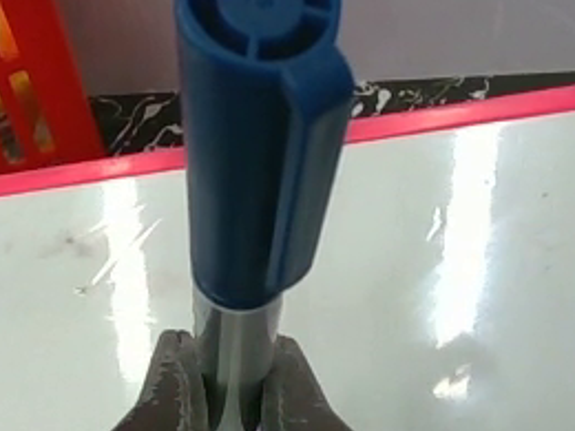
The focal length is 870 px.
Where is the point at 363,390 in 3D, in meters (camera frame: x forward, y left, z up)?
(0.197, -0.017, -0.040)

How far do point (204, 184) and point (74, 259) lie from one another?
0.527 feet

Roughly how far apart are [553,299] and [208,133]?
0.144 metres

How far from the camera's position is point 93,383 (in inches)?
8.45

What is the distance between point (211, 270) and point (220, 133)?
0.99 inches

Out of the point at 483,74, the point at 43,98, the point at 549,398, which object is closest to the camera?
the point at 549,398

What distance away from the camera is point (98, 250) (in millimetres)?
224

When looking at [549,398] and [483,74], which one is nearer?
[549,398]

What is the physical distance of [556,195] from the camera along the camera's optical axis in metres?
0.198

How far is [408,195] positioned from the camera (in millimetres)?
206

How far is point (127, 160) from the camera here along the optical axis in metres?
0.230

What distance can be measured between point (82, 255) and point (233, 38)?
0.174 meters

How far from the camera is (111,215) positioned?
8.91 inches

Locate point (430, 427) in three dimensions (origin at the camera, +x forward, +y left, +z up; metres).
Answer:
(0.191, -0.031, -0.047)

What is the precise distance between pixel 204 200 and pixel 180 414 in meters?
0.042

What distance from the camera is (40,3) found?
35.8cm

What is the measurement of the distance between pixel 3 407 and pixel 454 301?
0.118m

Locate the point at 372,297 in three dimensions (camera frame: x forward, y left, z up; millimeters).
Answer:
(201, -19, -19)

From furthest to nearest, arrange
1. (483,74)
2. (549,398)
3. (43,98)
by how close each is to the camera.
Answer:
(483,74) > (43,98) > (549,398)

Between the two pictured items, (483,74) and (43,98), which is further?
(483,74)

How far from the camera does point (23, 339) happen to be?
22.3 centimetres

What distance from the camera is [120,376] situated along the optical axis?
21.3 cm
